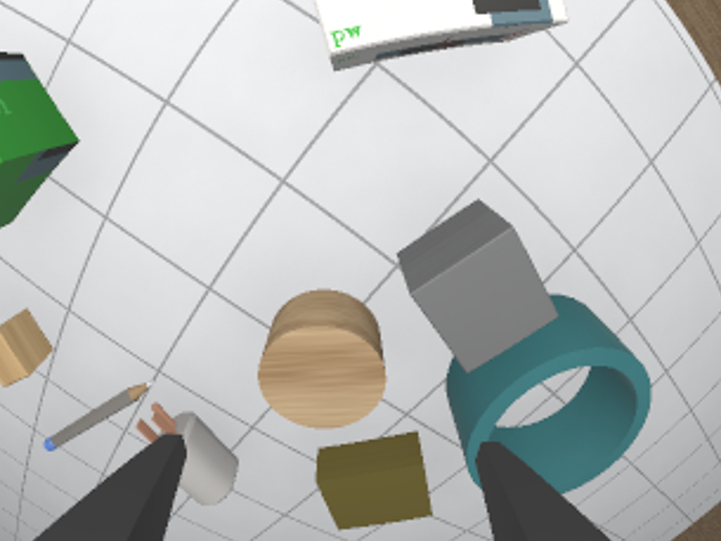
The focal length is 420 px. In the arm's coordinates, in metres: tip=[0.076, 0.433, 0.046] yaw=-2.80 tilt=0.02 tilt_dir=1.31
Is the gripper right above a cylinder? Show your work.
Cylinder: pixel (322, 360)
Going straight down, the gripper lands at: (335, 353)
Gap right in the image ≈ -0.004 m
Gap up in the image ≈ -0.003 m
Image right, in the arm's axes = (cos(yaw), sin(yaw)) = (cos(-2.80), sin(-2.80)) = (-0.942, -0.335)
Image up, in the arm's axes = (-sin(yaw), cos(yaw)) = (0.335, -0.942)
Move = gap right · image right + gap up · image up = -0.004 · (-0.942, -0.335) + (-0.003) · (0.335, -0.942) = (0.003, 0.004) m
Goal = tip + move = (0.076, 0.433) + (0.003, 0.004) = (0.079, 0.437) m
Length of the move = √(0.003² + 0.004²) = 0.005 m
Lined up (within 0.02 m)? 0.005 < 0.02, so yes
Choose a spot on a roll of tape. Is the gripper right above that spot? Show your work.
Roll of tape: pixel (580, 421)
Going straight down, the gripper lands at: (335, 353)
Gap right in the image ≈ 0.134 m
Gap up in the image ≈ -0.052 m
Image right, in the arm's axes = (cos(yaw), sin(yaw)) = (cos(-2.80), sin(-2.80)) = (-0.942, -0.335)
Image up, in the arm's axes = (-sin(yaw), cos(yaw)) = (0.335, -0.942)
Move = gap right · image right + gap up · image up = 0.134 · (-0.942, -0.335) + (-0.052) · (0.335, -0.942) = (-0.144, 0.004) m
Goal = tip + move = (0.076, 0.433) + (-0.144, 0.004) = (-0.068, 0.437) m
Length of the move = √((-0.144)² + 0.004²) = 0.144 m
Lined up (within 0.02 m)? 0.144 ≥ 0.02, so no
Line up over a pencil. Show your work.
Pencil: pixel (98, 414)
Going straight down, the gripper lands at: (335, 353)
Gap right in the image ≈ -0.137 m
Gap up in the image ≈ -0.065 m
Image right, in the arm's axes = (cos(yaw), sin(yaw)) = (cos(-2.80), sin(-2.80)) = (-0.942, -0.335)
Image up, in the arm's axes = (-sin(yaw), cos(yaw)) = (0.335, -0.942)
Move = gap right · image right + gap up · image up = -0.137 · (-0.942, -0.335) + (-0.065) · (0.335, -0.942) = (0.107, 0.107) m
Goal = tip + move = (0.076, 0.433) + (0.107, 0.107) = (0.183, 0.540) m
Length of the move = √(0.107² + 0.107²) = 0.151 m
Lined up before the move (within 0.02 m)? 0.151 ≥ 0.02, so no
